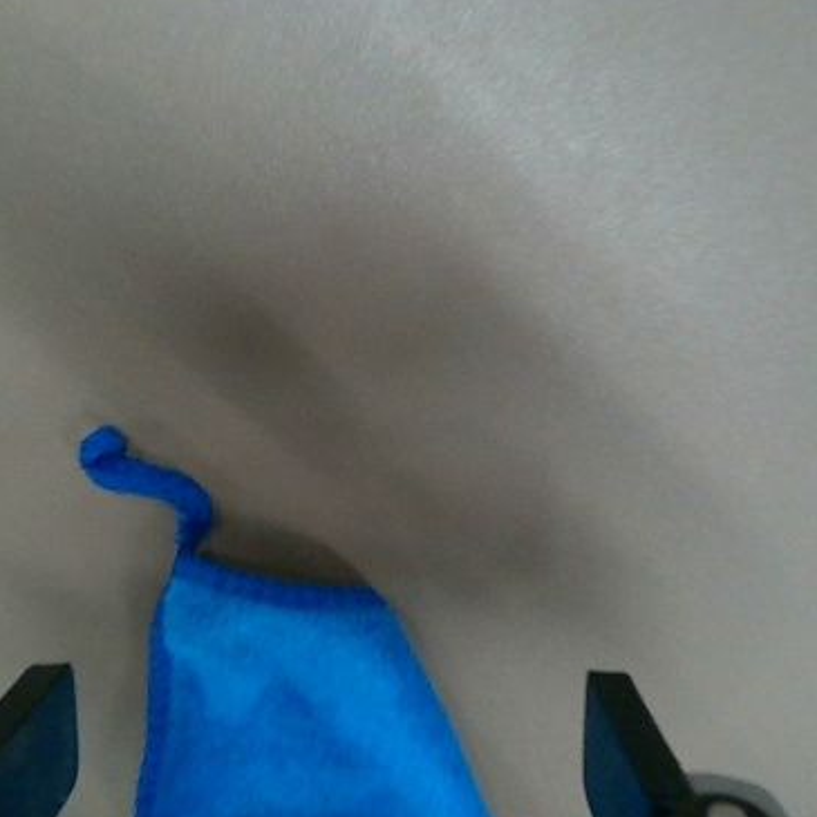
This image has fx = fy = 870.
Please state the horizontal and vertical adjustment that aligns the gripper's axis with the towel at [307, 784]. Report lengths in mm. Answer in JSON. Positive means right and down.
Answer: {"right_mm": -10, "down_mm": 43}
Advance the TCP 80 mm along its approach direction: would it remain short of the towel at [307, 784]? Answer in JSON.
Answer: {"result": false}
